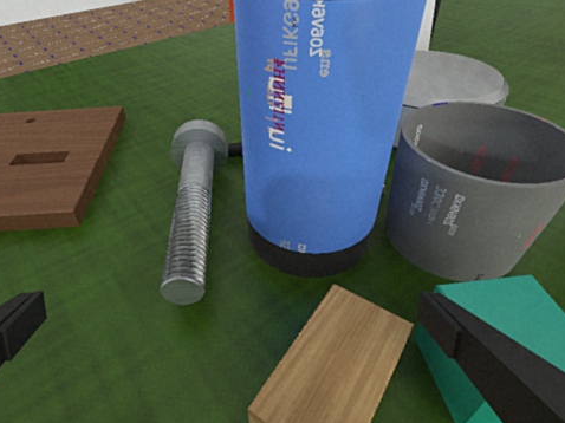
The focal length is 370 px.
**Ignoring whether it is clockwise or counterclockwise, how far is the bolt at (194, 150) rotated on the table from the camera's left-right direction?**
84 deg.

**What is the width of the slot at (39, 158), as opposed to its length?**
12 mm.

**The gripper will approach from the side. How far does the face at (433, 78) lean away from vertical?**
90 deg.

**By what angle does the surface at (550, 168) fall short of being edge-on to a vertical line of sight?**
3 deg.

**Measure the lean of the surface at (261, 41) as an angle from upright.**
0 deg.

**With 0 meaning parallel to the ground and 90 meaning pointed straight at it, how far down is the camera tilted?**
42 deg.

